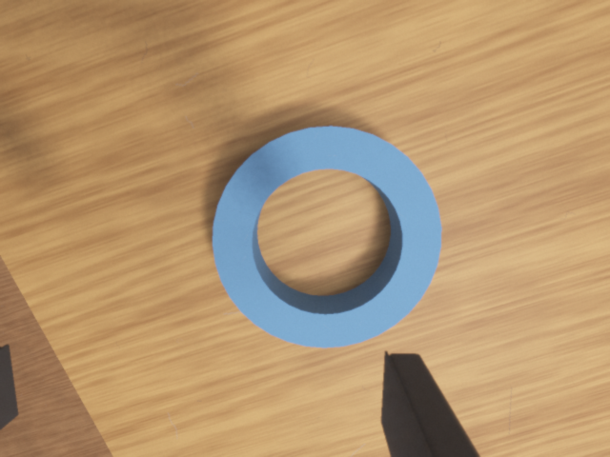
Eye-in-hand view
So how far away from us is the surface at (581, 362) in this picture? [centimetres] 22.3 cm.
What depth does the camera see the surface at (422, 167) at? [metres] That's 0.194 m.
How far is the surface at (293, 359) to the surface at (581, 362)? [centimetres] I'd say 18.2 cm.
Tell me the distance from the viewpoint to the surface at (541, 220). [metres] Looks like 0.202 m.
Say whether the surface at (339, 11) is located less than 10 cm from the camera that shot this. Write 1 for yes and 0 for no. 0
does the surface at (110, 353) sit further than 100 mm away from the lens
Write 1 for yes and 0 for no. 1
